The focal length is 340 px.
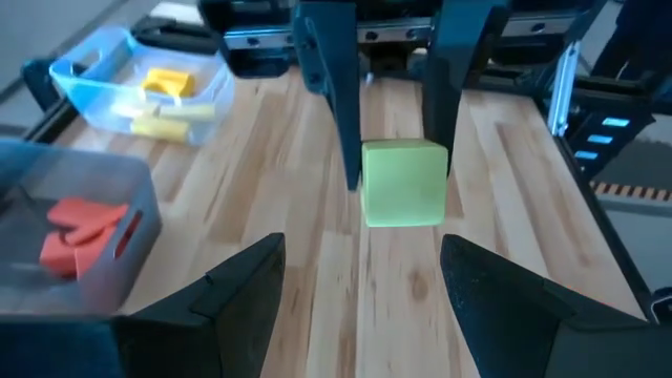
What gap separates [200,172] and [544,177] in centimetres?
47.5

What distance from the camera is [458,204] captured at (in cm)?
43.8

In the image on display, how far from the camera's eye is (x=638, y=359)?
0.046 metres

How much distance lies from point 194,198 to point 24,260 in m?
0.166

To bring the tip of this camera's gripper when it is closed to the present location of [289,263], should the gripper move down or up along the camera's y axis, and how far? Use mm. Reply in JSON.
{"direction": "down", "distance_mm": 56}

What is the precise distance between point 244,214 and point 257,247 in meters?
0.315

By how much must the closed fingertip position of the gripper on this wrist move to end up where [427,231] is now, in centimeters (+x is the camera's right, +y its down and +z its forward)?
(9.7, 2.8, 29.7)

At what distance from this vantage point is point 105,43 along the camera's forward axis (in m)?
0.476

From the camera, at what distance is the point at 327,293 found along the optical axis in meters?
0.344

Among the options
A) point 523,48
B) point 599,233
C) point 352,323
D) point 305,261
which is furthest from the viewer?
point 599,233

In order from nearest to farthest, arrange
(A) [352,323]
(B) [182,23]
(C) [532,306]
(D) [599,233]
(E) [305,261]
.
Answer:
(C) [532,306] → (A) [352,323] → (E) [305,261] → (D) [599,233] → (B) [182,23]

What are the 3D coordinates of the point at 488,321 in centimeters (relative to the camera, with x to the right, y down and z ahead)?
(3.6, 3.1, 8.1)

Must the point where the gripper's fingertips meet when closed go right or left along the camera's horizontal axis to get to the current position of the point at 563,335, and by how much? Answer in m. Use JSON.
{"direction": "right", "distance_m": 0.029}

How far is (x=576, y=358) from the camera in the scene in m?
0.056

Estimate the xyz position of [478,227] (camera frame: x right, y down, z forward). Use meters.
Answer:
(0.172, 0.043, 0.417)

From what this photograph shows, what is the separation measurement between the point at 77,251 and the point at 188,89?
29.0cm

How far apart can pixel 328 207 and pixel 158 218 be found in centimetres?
18.8

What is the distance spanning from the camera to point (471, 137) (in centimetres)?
53.0

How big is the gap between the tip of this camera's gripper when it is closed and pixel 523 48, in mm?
127

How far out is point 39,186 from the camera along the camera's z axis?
36.8 centimetres

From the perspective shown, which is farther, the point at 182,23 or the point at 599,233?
the point at 182,23

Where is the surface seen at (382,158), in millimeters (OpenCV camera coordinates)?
(13, -10, 102)

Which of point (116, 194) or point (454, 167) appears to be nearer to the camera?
point (116, 194)

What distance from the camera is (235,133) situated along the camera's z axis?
1.577 feet

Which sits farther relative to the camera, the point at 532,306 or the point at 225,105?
the point at 225,105

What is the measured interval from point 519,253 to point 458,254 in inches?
14.09

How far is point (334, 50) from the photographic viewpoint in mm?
122
